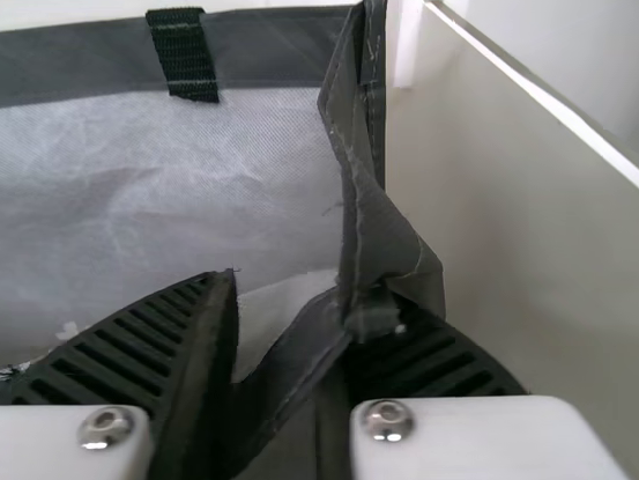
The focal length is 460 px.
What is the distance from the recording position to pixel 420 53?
244 mm

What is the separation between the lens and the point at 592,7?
0.498 metres

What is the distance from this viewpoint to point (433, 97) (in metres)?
0.243

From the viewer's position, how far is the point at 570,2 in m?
0.491

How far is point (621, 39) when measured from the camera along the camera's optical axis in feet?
1.732

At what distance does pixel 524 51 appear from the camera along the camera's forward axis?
0.516 metres

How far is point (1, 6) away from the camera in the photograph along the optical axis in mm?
269

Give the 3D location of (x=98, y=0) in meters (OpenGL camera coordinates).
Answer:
(-0.134, 0.145, -0.273)

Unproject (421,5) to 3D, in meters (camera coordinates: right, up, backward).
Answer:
(0.052, 0.120, -0.236)

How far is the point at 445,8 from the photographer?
0.230 metres

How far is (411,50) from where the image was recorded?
0.246 meters
